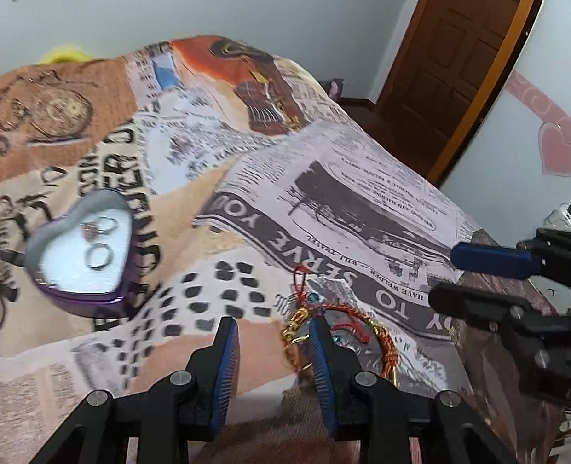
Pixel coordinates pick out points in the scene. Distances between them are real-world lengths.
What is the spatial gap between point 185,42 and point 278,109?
1.235 feet

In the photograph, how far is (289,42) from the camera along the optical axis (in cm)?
135.9

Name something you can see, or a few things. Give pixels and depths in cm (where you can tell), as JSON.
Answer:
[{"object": "brown wooden door", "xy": [458, 49], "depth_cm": 125.5}, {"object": "purple heart-shaped tin", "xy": [83, 252], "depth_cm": 17.0}, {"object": "pink-heart wall", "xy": [568, 150]}]

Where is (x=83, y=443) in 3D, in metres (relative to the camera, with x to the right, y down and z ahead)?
(-0.051, 0.052, 0.042)

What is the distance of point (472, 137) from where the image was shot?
37.82 inches

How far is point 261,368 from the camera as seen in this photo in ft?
0.426

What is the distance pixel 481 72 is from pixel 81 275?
6.387ft

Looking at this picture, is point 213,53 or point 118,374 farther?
point 213,53

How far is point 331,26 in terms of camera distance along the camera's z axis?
4.513 ft

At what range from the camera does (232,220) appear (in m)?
0.194

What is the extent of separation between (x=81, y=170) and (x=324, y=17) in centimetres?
167.1

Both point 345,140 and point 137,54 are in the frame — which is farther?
point 137,54

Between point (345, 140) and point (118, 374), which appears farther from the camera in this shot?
point (345, 140)

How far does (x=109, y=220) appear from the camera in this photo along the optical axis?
189 mm

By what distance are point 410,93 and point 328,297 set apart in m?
2.037

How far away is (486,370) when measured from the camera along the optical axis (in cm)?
14.1

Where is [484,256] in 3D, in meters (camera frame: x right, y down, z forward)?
(0.116, 0.012, 0.135)

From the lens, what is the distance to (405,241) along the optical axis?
0.769 feet
